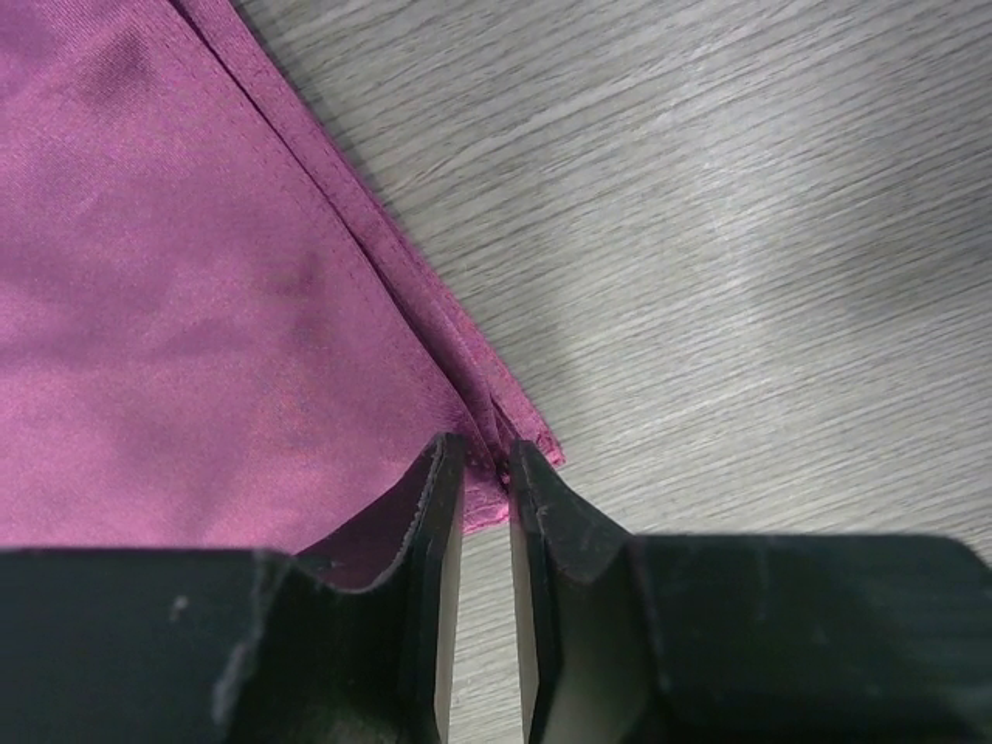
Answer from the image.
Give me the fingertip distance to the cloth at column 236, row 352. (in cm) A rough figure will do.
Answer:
7 cm
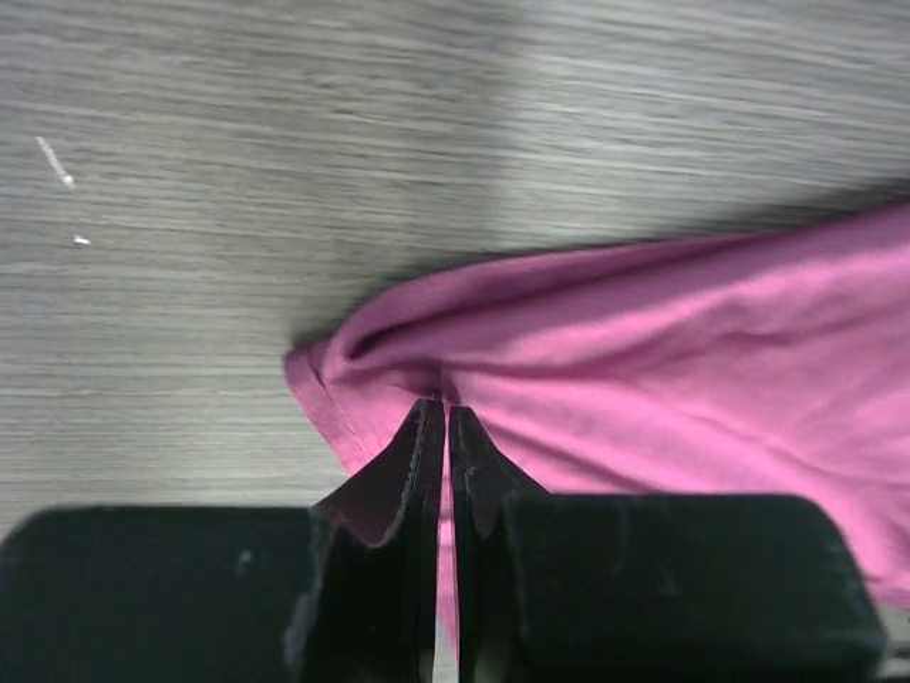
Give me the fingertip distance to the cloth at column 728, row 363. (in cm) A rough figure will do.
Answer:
9 cm
